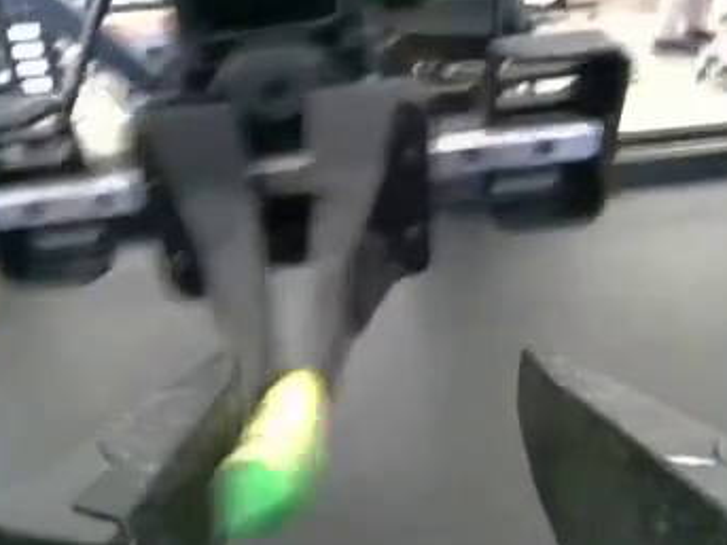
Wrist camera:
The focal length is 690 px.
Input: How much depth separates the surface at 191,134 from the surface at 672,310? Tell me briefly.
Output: 21.2 centimeters behind.
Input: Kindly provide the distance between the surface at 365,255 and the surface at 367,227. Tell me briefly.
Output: ~0.6 centimeters
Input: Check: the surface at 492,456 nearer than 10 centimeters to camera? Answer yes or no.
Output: No.
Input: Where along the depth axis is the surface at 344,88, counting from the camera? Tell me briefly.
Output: The depth is 17.0 centimeters.
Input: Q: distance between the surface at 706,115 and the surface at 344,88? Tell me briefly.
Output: ~55.6 centimeters
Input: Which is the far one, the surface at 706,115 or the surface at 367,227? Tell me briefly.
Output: The surface at 706,115 is the farther one.
